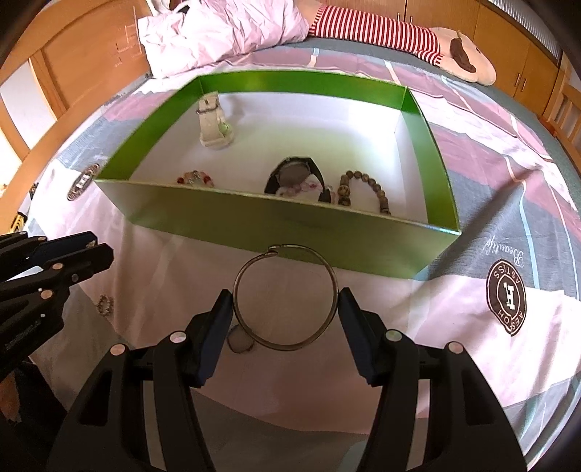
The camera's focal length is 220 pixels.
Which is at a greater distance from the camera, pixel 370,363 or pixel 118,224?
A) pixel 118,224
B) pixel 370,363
A)
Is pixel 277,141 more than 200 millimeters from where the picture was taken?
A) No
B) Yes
B)
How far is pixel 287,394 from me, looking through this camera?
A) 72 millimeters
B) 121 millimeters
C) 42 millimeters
B)
